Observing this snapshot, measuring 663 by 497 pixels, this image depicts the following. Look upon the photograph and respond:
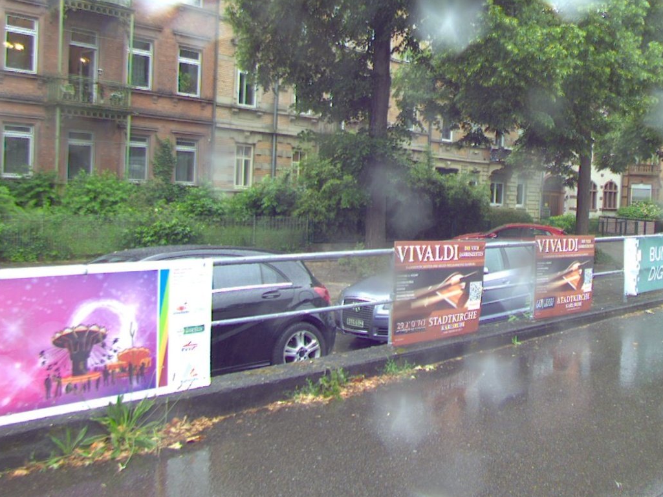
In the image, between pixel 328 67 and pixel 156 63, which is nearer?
pixel 328 67

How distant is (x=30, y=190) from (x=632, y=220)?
35.7m

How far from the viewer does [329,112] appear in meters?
16.3

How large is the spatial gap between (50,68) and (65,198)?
490cm

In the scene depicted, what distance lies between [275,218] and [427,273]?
59.5 ft

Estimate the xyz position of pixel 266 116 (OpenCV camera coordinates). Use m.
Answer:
(-2.92, -5.82, 29.26)

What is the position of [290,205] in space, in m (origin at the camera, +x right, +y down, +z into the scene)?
(-1.47, -1.55, 23.68)

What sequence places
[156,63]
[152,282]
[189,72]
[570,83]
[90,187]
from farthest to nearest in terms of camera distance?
[189,72] → [156,63] → [90,187] → [570,83] → [152,282]

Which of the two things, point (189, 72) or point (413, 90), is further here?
point (189, 72)

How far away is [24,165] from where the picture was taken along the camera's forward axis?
890 inches

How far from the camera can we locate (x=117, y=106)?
2364 centimetres

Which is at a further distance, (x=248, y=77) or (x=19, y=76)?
(x=19, y=76)

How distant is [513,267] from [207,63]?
2099 centimetres

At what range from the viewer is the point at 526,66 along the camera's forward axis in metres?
11.2

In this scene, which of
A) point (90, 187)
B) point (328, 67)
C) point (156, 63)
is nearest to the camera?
point (328, 67)

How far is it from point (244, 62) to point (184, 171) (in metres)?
11.9

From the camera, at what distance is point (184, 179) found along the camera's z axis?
27959 millimetres

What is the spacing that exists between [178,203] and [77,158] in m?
4.53

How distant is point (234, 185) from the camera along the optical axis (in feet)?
94.1

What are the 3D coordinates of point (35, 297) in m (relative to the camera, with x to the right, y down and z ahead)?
(-1.60, 0.25, 3.64)

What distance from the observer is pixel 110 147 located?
25.1m

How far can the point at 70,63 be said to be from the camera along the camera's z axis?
2802cm

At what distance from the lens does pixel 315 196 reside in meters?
22.9
